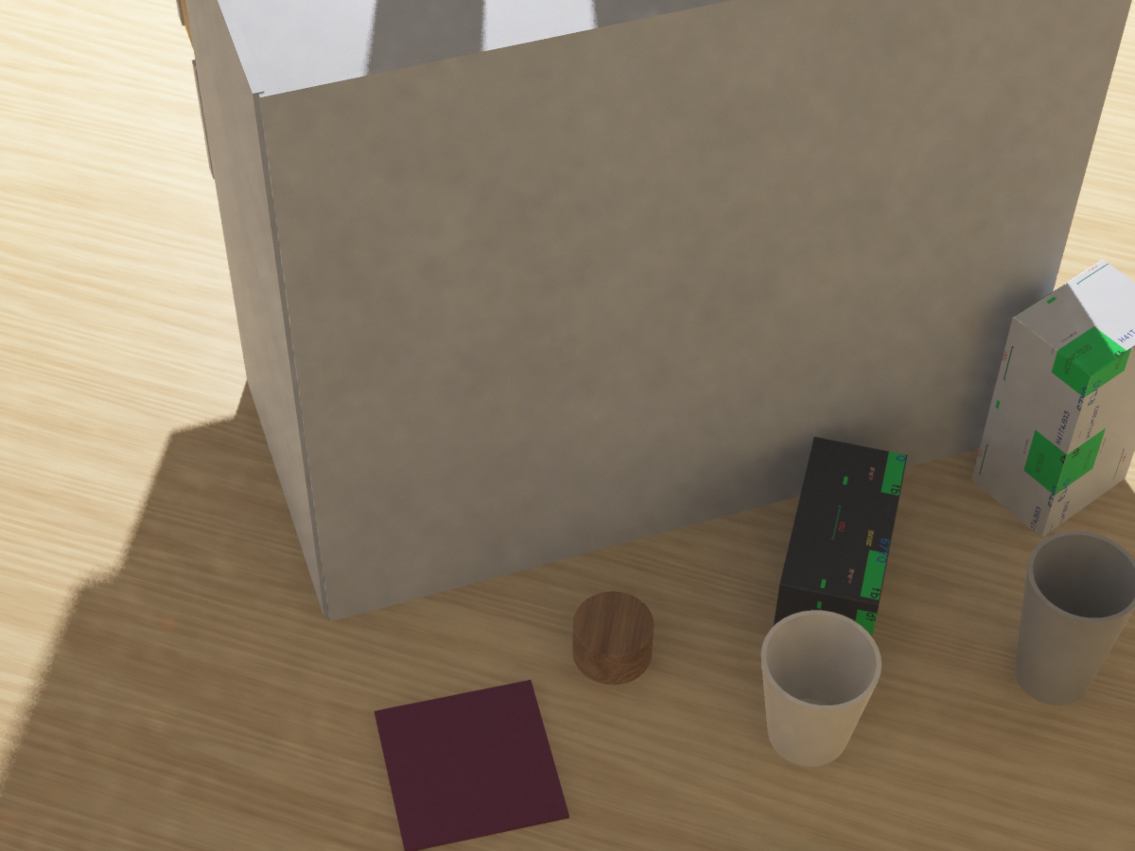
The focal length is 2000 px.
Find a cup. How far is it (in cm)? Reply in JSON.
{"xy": [818, 675], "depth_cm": 125.4}
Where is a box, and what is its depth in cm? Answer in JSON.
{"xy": [1063, 401], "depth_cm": 127.3}
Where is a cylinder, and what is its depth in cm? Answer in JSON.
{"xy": [613, 637], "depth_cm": 126.4}
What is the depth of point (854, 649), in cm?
122.3
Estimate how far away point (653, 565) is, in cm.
134.3
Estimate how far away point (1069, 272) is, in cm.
153.3
